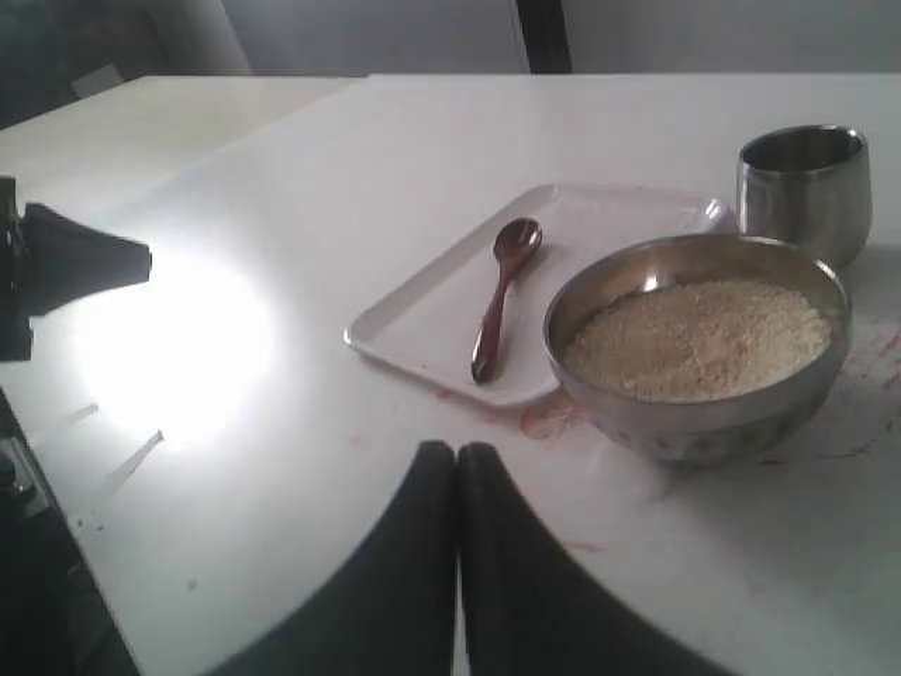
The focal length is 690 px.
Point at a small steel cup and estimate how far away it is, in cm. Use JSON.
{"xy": [805, 197], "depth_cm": 40.4}
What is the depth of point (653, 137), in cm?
71.3
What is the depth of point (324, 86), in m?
1.363
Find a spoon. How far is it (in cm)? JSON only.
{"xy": [517, 242], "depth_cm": 56.4}
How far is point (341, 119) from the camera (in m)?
1.117
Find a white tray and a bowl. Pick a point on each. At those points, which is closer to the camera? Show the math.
White tray: at (420, 330), depth ≈ 51.6 cm
Bowl: at (696, 433), depth ≈ 29.9 cm
Depths: 29.9 < 51.6
Closer: bowl
